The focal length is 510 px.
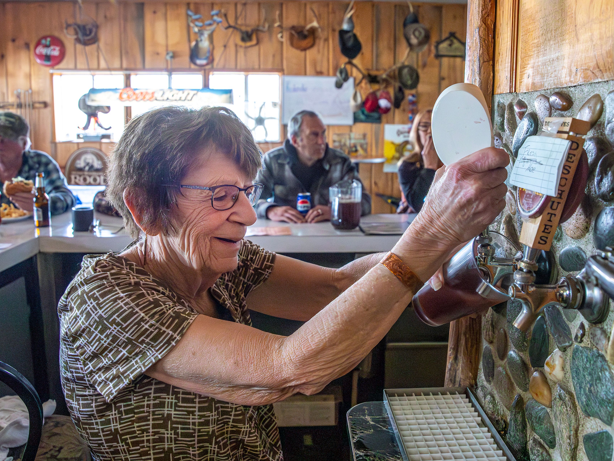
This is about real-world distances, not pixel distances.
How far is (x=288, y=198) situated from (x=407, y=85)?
2485 mm

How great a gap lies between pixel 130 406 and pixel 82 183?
4.93m

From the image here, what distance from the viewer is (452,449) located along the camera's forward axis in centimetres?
95

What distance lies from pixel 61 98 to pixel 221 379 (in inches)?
213

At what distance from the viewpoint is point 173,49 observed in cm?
533

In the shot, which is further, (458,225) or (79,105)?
(79,105)

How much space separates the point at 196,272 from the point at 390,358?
1.36 m

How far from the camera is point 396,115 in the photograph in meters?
5.42

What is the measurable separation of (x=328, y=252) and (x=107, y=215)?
4.19ft

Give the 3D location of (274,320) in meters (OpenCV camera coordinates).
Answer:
(-0.15, 0.41, 2.29)

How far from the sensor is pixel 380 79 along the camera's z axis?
5.32 meters

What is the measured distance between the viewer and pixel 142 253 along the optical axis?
1.13 meters

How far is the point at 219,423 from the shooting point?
1020 millimetres

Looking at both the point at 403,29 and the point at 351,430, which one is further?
the point at 403,29

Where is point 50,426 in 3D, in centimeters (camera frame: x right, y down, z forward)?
(-64, 49, 127)

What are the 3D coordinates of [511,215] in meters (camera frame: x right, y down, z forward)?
(0.39, -0.03, 0.96)

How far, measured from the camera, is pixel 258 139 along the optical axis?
5.37m

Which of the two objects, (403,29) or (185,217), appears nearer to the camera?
(185,217)

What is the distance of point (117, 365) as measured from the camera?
940mm

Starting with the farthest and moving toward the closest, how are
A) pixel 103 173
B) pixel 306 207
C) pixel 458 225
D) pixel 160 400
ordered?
pixel 103 173, pixel 306 207, pixel 160 400, pixel 458 225

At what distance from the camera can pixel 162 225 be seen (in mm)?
1062

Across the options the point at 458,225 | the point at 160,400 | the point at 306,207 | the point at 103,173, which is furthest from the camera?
the point at 103,173

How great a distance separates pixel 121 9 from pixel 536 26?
534cm
